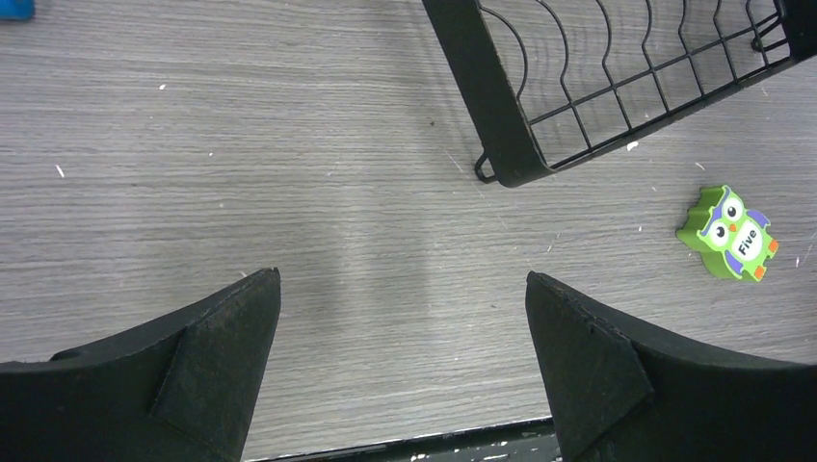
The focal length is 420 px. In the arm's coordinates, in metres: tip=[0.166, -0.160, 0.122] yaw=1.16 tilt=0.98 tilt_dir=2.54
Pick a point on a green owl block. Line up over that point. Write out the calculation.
Green owl block: at (729, 233)
Where the gripper would land: (353, 276)
Gap right in the image ≈ 0.274 m
Gap up in the image ≈ 0.031 m
Image right, in the arm's axes = (cos(yaw), sin(yaw)) = (cos(1.16), sin(1.16)) = (0.399, 0.917)
Image up, in the arm's axes = (-sin(yaw), cos(yaw)) = (-0.917, 0.399)
Move = gap right × image right + gap up × image up = 0.274 × (0.399, 0.917) + 0.031 × (-0.917, 0.399) = (0.081, 0.264) m
Target = tip + move = (0.166, -0.160) + (0.081, 0.264) = (0.247, 0.104) m
Distance to move = √(0.081² + 0.264²) = 0.276 m
Lined up before the move (within 0.02 m)? 0.276 ≥ 0.02, so no
